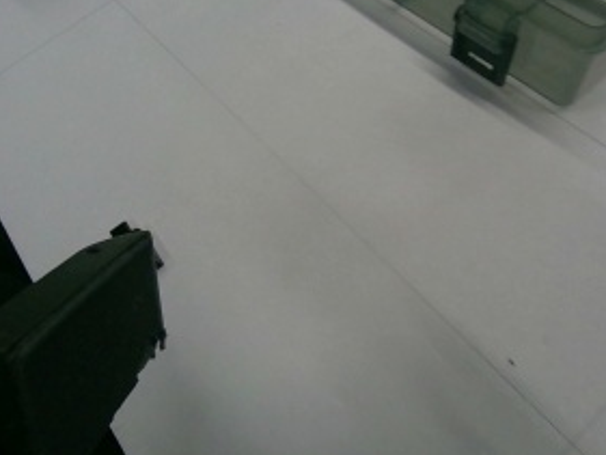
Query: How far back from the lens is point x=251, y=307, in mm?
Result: 175 millimetres.
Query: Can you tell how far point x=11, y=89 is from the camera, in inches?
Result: 10 inches.
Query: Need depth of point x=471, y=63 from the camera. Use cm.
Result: 19 centimetres.
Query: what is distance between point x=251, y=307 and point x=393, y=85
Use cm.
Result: 11 centimetres.
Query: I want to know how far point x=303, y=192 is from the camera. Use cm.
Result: 19 centimetres.
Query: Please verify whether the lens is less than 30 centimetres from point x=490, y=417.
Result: Yes.
